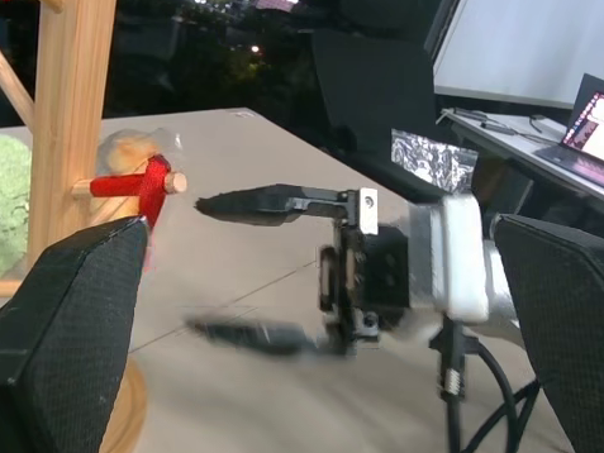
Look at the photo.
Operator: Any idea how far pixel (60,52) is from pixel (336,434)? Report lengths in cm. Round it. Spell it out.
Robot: Thirty-one centimetres
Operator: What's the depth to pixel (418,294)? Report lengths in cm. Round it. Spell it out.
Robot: Twenty-five centimetres
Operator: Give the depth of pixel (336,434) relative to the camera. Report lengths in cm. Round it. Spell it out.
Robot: Thirty-eight centimetres
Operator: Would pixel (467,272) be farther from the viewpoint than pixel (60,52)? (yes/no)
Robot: Yes
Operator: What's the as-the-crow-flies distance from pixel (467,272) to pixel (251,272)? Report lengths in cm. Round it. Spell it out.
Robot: Thirty-one centimetres
